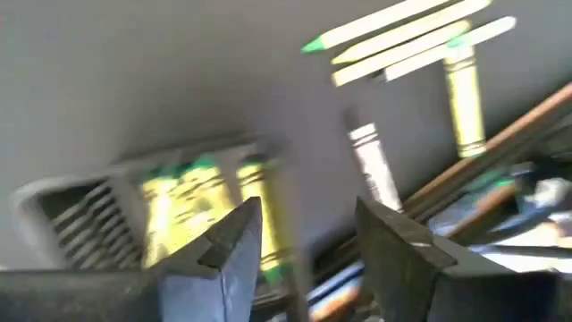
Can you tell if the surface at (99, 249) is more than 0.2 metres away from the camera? no
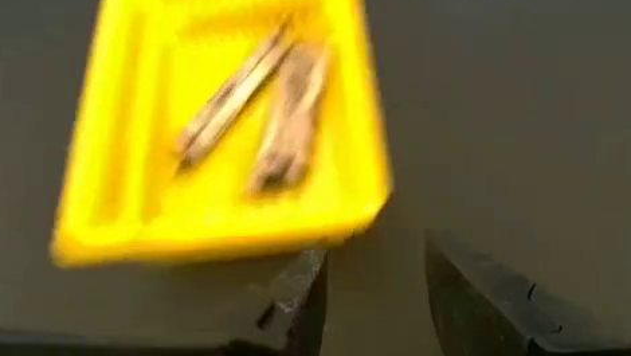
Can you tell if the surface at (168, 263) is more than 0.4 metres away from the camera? no
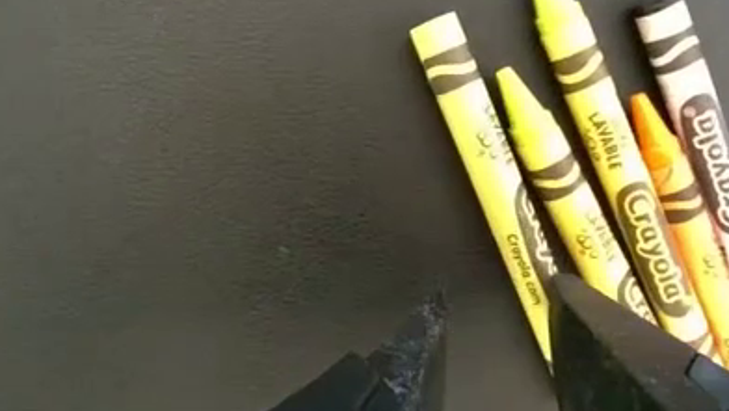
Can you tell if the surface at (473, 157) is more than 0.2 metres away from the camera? no
